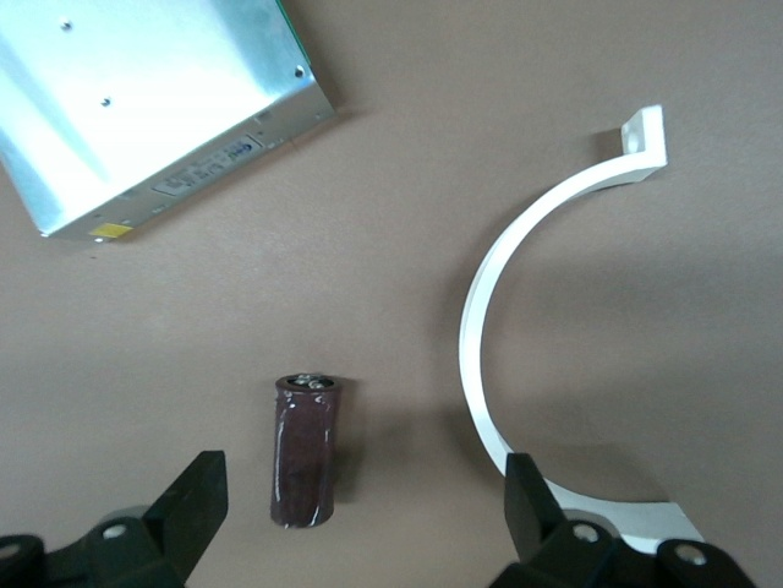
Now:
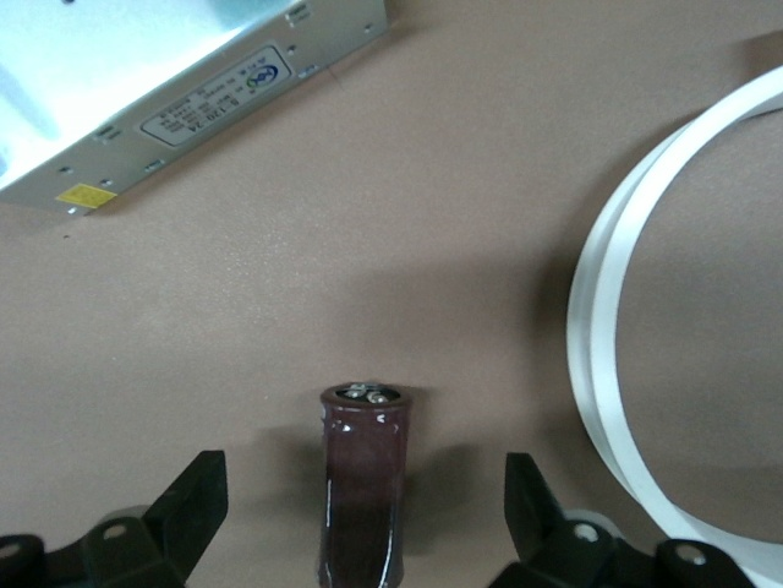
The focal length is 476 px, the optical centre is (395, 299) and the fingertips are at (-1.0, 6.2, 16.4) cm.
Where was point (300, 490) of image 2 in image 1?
[259, 451]
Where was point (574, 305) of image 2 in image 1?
[462, 324]
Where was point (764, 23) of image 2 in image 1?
[609, 123]
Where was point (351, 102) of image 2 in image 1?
[307, 165]
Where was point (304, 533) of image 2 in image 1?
[263, 486]
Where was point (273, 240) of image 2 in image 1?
[247, 266]
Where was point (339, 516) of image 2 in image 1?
[284, 470]
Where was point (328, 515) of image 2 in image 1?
[277, 469]
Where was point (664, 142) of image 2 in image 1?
[532, 205]
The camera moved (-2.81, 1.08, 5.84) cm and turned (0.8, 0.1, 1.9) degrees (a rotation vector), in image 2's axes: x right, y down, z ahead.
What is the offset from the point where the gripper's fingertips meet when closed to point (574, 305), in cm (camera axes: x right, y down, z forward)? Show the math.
Same point in image 1: (462, 324)
Lens distortion: small
Corrected for the turn = (462, 324) rotated by (-0.8, -0.1, -1.9) degrees = (462, 328)
Shift in x = 462 - 574 = -112 px
Pixels from centre = 462 - 395 = 67 px
Depth = (focal length * move right - pixels from centre * move ahead) / shift = (476 * (-2.81) - 67 * 5.84) / (-112) = (-1337.56 - 391.28) / (-112) = -1728.84 / (-112) = 15.4 cm
Right of the camera = (x - centre x) * depth / focal length = (574 - 395) * 15.4 / 476 = 5.8 cm
Down from the camera = (y - centre y) * depth / focal length = (305 - 299) * 15.4 / 476 = 0.2 cm
From the fingertips = (right, down, depth) - fingertips = (5.8, 0.2, 15.4) - (-1.0, 6.2, 16.4) = (6.8, -6.0, -1.0) cm
If I closed now, would that point be between the fingertips? no
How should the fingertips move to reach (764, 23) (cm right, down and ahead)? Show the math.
Same point in image 1: (609, 123)
Lens distortion: small
Corrected for the turn = (609, 123) rotated by (-0.8, -0.1, -1.9) degrees = (601, 124)
Shift in x = 601 - 764 = -163 px
Pixels from centre = 601 - 395 = 206 px
Depth = (focal length * move right - pixels from centre * move ahead) / shift = (476 * (-2.81) - 206 * 5.84) / (-163) = (-1337.56 - 1203.04) / (-163) = -2540.6 / (-163) = 15.6 cm
Right of the camera = (x - centre x) * depth / focal length = (764 - 395) * 15.6 / 476 = 12.1 cm
Down from the camera = (y - centre y) * depth / focal length = (23 - 299) * 15.6 / 476 = -9.0 cm
From the fingertips = (right, down, depth) - fingertips = (12.1, -9.0, 15.6) - (-1.0, 6.2, 16.4) = (13.1, -15.2, -0.8) cm
If I closed now, would that point be between the fingertips? no
